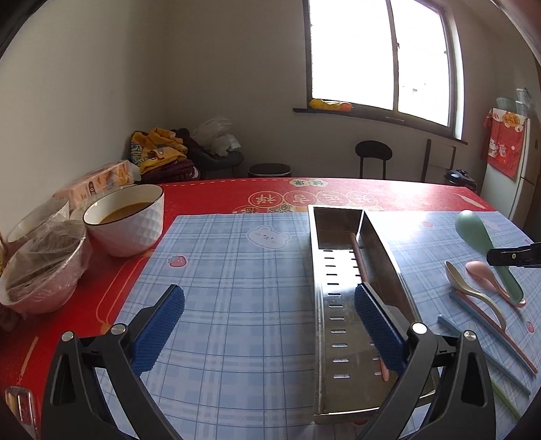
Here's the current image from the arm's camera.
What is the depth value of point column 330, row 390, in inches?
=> about 4.8 in
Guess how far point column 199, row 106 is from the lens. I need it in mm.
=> about 1061 mm
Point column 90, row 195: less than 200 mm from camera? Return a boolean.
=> false
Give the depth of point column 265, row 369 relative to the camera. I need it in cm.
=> about 14.4 cm
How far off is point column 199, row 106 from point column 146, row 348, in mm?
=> about 1286 mm
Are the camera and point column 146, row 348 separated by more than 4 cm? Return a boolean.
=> true
